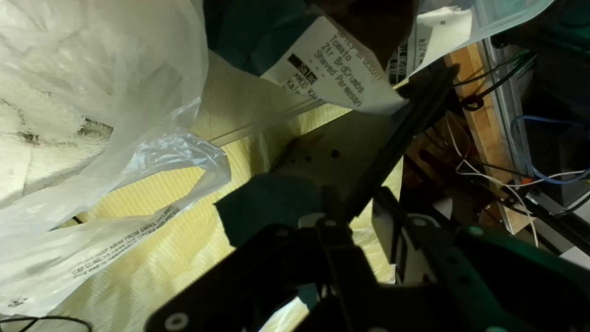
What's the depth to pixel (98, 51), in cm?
about 19.2 cm
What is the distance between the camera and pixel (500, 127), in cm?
about 78.3 cm
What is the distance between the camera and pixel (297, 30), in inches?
about 7.9 in
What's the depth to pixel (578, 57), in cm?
about 55.4 cm
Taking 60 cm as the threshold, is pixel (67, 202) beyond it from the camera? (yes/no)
no
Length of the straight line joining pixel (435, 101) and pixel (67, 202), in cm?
about 25.9 cm
